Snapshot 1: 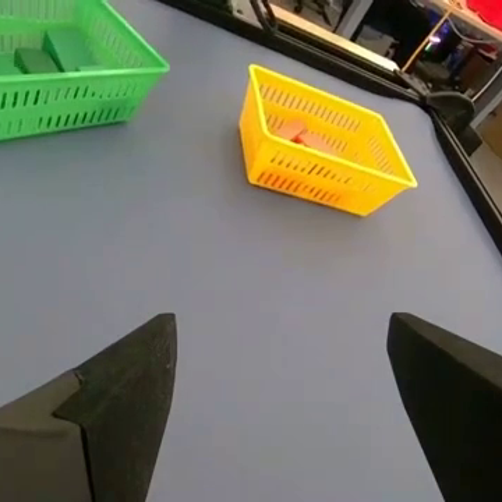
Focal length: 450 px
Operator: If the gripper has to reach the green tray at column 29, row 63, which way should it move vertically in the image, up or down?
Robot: up
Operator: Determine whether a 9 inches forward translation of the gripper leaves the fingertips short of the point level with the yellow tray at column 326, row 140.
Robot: Yes
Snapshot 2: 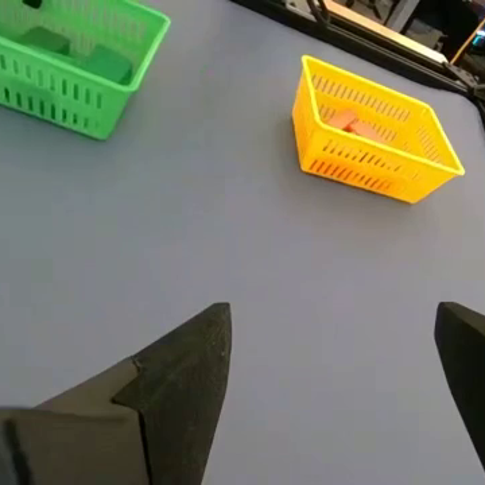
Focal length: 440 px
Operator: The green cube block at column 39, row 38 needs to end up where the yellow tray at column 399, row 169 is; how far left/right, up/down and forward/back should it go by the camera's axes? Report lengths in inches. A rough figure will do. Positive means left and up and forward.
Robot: -11, -4, 2
